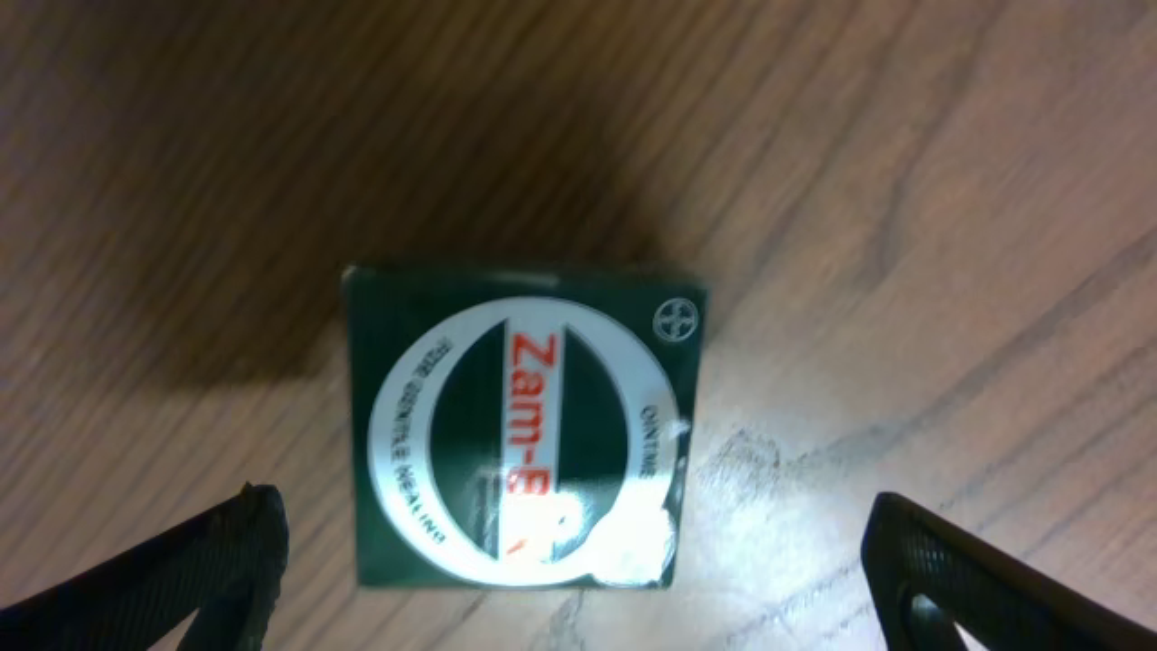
To grasp the green box, the gripper must open about 6 cm.
